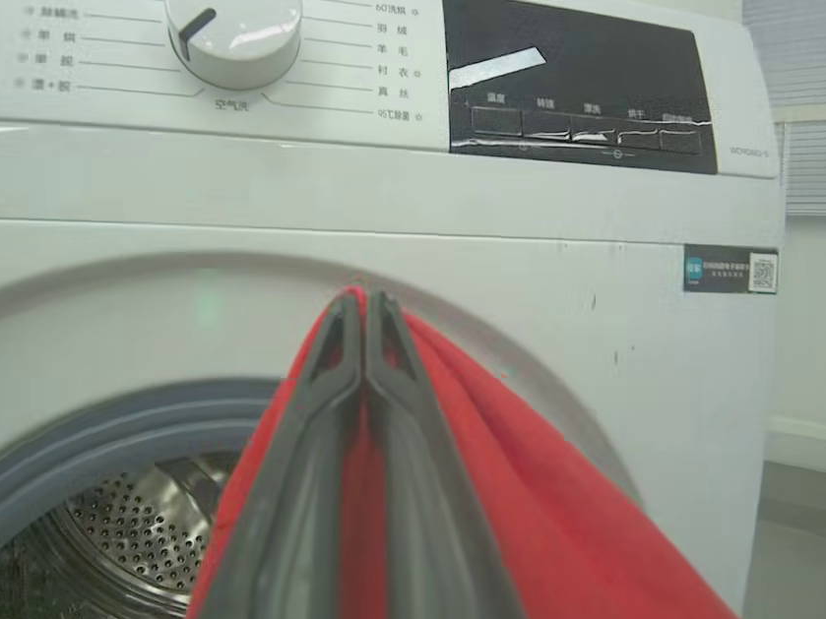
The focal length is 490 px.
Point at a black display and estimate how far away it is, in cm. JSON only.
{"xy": [581, 85], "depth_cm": 23.9}
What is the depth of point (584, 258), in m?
0.240
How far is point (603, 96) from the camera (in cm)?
24.1
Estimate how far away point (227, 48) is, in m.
0.188
